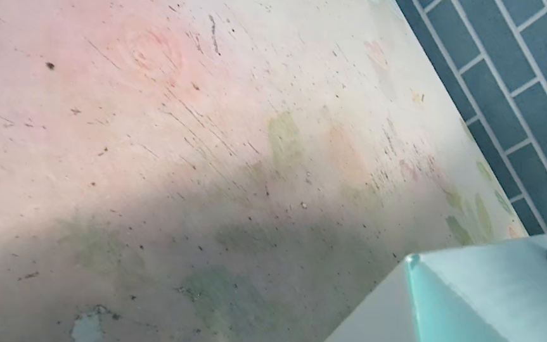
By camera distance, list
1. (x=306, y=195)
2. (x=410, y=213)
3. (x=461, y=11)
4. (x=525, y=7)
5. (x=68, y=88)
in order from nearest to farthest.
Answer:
(x=68, y=88), (x=306, y=195), (x=410, y=213), (x=525, y=7), (x=461, y=11)

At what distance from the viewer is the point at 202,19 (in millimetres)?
280

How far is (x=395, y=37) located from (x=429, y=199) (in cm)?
21.5

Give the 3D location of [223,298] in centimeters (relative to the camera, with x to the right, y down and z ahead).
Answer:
(-2.3, 5.6, 19.0)

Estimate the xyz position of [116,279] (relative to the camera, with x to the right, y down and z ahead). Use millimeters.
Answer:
(-61, 40, 163)

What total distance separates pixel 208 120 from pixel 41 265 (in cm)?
11.7

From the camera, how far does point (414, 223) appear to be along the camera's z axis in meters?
0.351

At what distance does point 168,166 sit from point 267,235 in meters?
0.062

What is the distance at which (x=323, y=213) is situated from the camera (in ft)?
0.891

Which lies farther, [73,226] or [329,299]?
[329,299]

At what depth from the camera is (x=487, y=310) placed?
0.098 m

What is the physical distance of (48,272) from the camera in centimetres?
14.9

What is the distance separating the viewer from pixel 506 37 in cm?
58.4

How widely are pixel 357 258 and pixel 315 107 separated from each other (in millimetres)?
112

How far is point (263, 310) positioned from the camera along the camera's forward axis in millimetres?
203

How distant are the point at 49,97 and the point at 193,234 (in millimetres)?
79

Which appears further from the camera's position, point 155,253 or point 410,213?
point 410,213

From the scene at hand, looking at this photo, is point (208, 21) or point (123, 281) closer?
point (123, 281)

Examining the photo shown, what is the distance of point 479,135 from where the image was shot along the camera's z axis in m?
0.628

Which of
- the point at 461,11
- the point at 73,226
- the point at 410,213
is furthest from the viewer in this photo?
the point at 461,11

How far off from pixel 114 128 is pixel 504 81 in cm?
56.3

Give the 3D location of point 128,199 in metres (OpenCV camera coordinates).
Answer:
(-0.062, 0.013, 0.184)

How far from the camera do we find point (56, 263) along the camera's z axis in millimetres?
152
